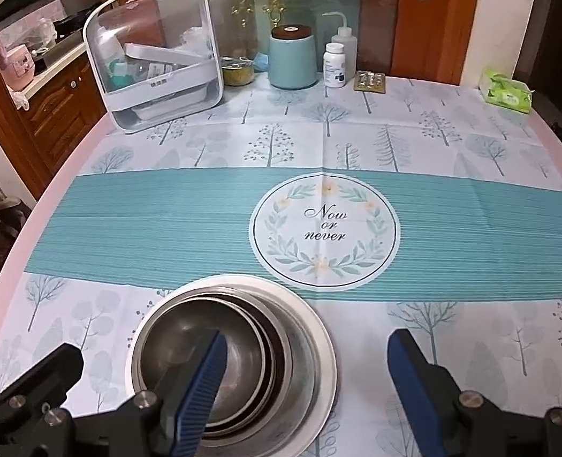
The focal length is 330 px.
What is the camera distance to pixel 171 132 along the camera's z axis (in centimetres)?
62.1

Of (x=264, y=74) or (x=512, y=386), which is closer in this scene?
(x=512, y=386)

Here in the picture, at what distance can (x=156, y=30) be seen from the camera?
547 mm

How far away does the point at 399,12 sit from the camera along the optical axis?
623 mm

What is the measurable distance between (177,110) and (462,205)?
57.2 centimetres

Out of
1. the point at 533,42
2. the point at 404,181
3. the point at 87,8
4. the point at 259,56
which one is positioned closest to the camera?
the point at 404,181

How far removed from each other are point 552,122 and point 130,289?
304.7 cm

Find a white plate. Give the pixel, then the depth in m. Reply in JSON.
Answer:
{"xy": [322, 362], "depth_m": 0.301}

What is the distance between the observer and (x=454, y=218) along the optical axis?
42.8 centimetres

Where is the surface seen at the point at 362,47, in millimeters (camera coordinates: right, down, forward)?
(200, -470, 736)

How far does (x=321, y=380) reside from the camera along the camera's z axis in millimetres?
290

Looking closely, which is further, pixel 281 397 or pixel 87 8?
pixel 87 8

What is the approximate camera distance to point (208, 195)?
492 mm

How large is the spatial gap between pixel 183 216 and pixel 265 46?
0.548 m

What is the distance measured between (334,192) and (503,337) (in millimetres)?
308

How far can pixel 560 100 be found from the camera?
2043 millimetres

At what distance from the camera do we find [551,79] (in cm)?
210.8

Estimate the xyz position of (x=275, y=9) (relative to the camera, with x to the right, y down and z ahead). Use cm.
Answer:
(-2.3, -53.1, 66.8)
